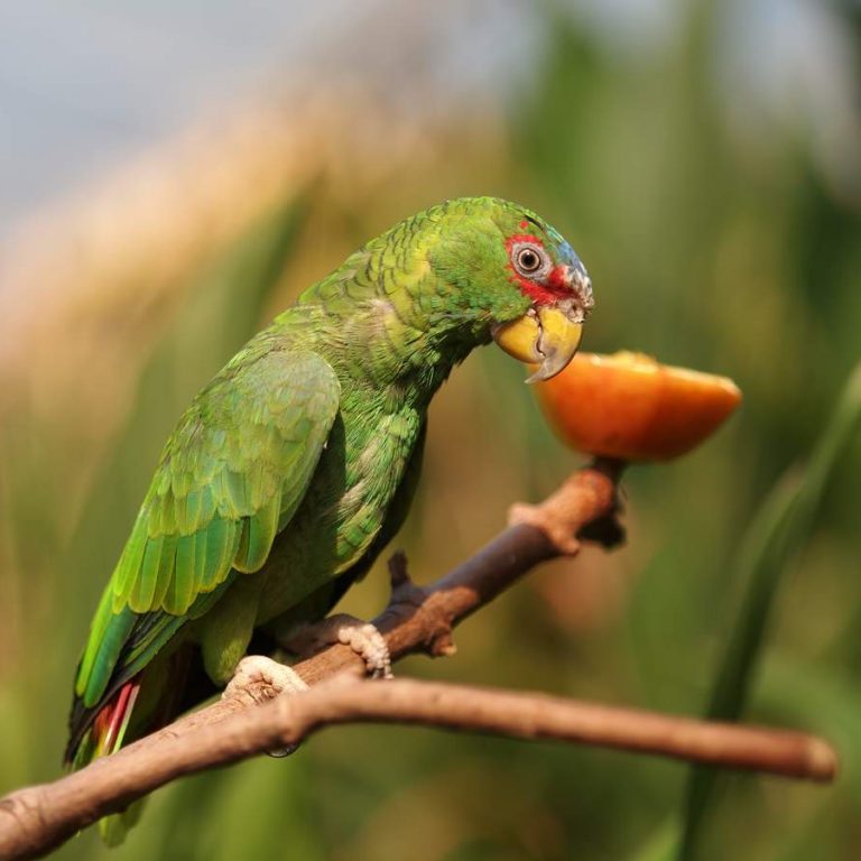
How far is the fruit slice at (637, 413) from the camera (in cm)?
266.3
